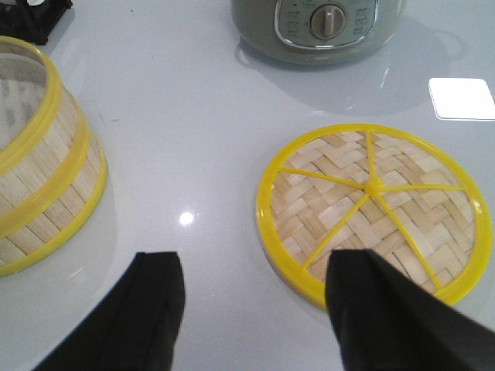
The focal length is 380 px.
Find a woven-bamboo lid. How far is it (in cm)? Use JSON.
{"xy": [372, 208], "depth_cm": 34.9}
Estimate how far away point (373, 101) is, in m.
0.488
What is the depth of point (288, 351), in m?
0.315
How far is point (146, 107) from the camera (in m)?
0.504
